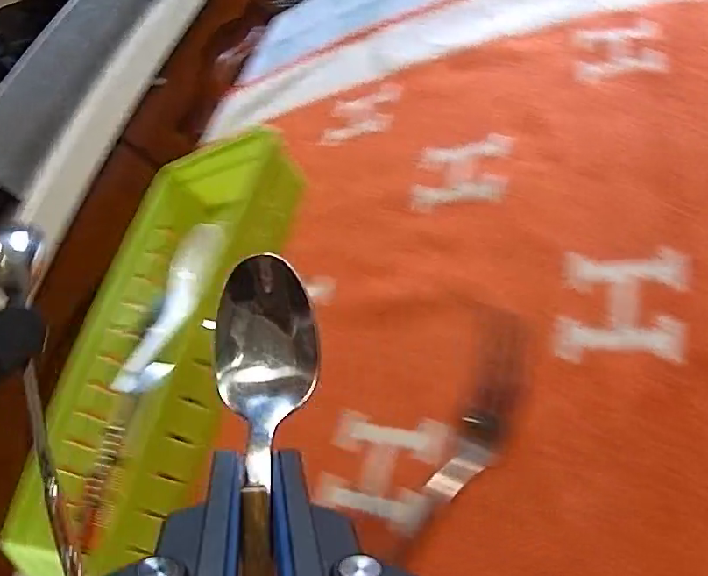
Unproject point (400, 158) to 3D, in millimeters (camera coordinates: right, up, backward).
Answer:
(28, 73, -299)

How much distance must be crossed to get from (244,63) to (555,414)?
0.652 metres

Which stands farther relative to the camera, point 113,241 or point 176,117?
point 176,117

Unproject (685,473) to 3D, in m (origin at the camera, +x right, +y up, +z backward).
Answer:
(0.108, -0.055, -0.139)

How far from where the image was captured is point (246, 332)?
13.6cm

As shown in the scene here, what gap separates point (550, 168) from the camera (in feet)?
0.764

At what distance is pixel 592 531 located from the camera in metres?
0.147

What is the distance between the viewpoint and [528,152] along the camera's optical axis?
24.6cm

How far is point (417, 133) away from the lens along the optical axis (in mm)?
303

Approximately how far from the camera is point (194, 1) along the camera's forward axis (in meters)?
0.590

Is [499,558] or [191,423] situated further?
[191,423]

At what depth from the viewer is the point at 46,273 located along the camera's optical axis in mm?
435

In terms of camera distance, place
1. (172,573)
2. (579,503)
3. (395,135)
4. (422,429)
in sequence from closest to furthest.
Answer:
1. (172,573)
2. (579,503)
3. (422,429)
4. (395,135)

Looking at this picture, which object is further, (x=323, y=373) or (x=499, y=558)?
(x=323, y=373)

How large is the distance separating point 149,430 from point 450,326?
146mm

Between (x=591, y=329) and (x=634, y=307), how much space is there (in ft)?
0.062

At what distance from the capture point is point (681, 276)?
172 mm

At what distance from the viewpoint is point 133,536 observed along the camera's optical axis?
220 millimetres

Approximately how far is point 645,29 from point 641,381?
0.640ft

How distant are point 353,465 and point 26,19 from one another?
0.955m

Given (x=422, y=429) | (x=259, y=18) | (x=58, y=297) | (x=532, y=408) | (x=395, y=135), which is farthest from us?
(x=259, y=18)

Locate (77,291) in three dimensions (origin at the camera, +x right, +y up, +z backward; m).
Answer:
(-0.261, -0.001, -0.462)

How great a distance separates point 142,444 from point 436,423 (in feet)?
0.445
